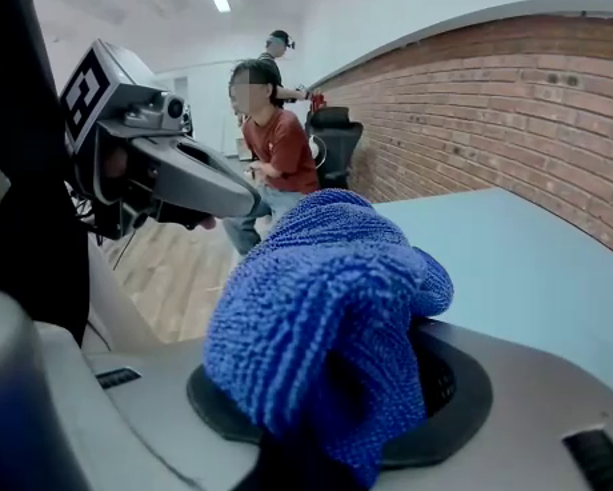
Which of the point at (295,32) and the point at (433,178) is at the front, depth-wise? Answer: the point at (433,178)
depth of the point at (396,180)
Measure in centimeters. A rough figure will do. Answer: 125 cm
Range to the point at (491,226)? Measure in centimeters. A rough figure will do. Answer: 36 cm
